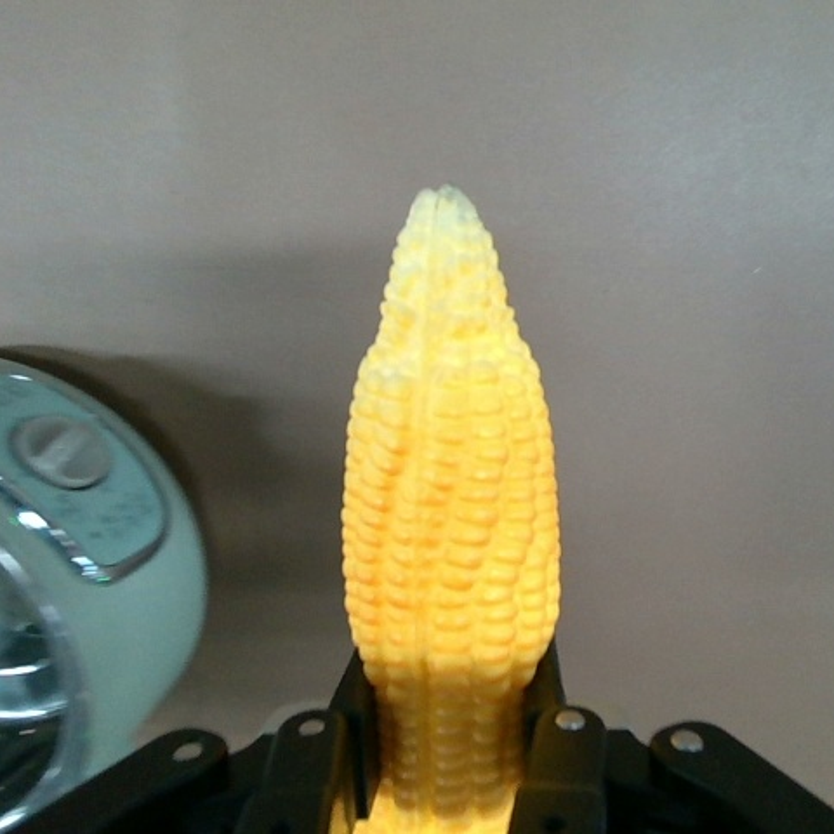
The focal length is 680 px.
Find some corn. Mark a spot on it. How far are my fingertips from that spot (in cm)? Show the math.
Where the fingertips would meet: pixel (458, 664), depth ≈ 16.4 cm
Corn: pixel (450, 482), depth ≈ 11.3 cm
Ahead = object depth - fingertip depth = 11.3 - 16.4 = -5.1 cm
Right of the fingertips ≈ 0.2 cm
Down from the fingertips ≈ -4.9 cm
Total distance = √(ahead² + right² + down²) = √((-5.1)² + 0.2² + (-4.9)²) = 7.1 cm
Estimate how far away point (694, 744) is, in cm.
10.6
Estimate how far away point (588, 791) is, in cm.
9.1
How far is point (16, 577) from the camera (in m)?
0.267
